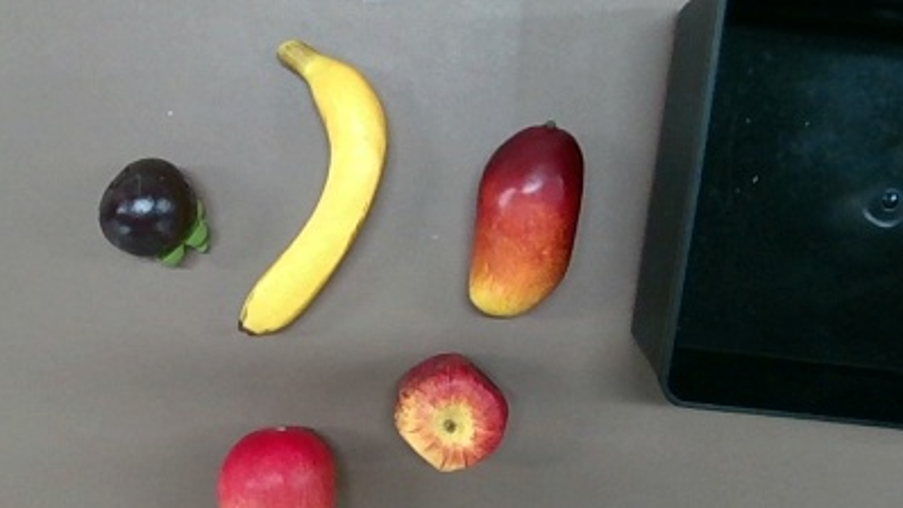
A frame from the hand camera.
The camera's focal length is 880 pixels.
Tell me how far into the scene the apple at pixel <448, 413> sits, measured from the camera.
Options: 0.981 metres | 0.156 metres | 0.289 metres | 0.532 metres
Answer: 0.532 metres
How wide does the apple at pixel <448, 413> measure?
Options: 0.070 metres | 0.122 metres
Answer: 0.070 metres
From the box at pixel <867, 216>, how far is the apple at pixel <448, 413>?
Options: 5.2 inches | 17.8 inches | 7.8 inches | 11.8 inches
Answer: 11.8 inches
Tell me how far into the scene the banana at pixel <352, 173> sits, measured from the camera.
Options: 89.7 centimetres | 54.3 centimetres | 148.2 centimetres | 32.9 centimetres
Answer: 54.3 centimetres
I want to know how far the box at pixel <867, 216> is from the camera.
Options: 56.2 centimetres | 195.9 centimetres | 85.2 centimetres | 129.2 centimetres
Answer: 56.2 centimetres
